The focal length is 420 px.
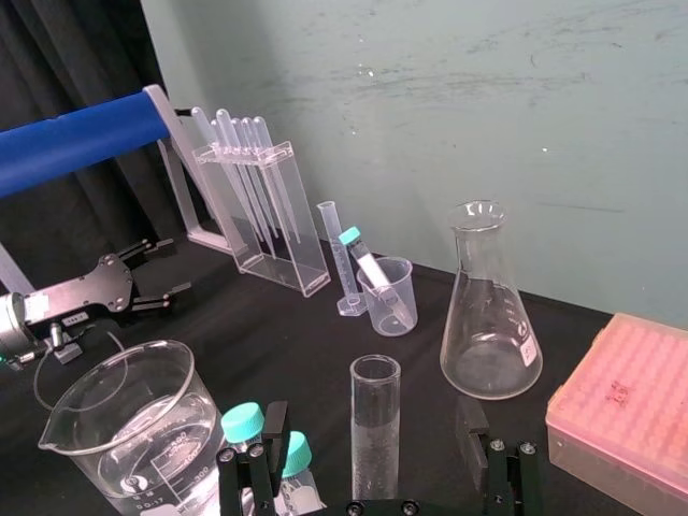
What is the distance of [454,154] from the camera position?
0.73m

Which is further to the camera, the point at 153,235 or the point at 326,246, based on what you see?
the point at 153,235

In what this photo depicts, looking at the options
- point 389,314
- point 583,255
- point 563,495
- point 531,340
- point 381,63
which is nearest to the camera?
point 563,495

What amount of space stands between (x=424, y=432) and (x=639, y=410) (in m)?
0.15

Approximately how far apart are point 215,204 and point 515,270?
1.728ft

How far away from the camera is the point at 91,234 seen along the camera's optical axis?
3.405ft

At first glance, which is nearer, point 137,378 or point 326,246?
point 137,378

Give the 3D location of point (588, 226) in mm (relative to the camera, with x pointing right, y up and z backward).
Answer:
(359, 58, -627)

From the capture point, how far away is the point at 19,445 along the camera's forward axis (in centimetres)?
42.5

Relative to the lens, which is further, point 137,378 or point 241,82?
point 241,82

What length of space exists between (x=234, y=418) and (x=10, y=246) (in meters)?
1.10

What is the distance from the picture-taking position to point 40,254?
1038 millimetres

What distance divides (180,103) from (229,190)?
0.96 metres

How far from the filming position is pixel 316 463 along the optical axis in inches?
13.09

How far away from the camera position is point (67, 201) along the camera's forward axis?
0.99m

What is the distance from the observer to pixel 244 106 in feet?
3.66

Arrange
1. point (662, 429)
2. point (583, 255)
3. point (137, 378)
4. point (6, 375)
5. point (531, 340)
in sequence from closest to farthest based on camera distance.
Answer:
point (662, 429) < point (137, 378) < point (531, 340) < point (6, 375) < point (583, 255)

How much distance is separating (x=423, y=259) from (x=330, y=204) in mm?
517

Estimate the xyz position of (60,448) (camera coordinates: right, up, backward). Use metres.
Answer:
(-0.166, -0.106, -0.242)

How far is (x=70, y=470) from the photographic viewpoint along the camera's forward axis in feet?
1.25

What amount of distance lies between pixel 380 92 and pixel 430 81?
117 mm

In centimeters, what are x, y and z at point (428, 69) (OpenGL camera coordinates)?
(13.0, 31.8, -68.5)

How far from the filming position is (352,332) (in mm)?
458
